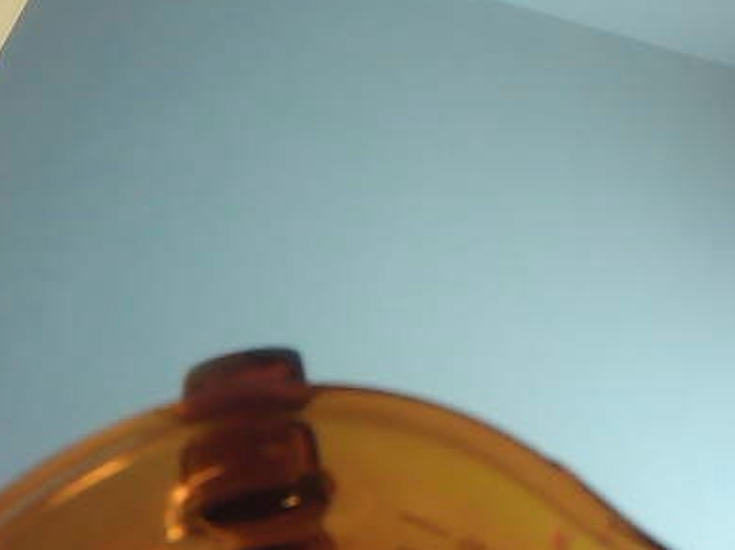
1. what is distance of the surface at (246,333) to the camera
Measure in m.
1.76 meters
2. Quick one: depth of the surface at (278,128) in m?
2.02 meters
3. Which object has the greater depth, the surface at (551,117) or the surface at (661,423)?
The surface at (551,117)
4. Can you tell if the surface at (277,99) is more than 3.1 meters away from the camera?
No
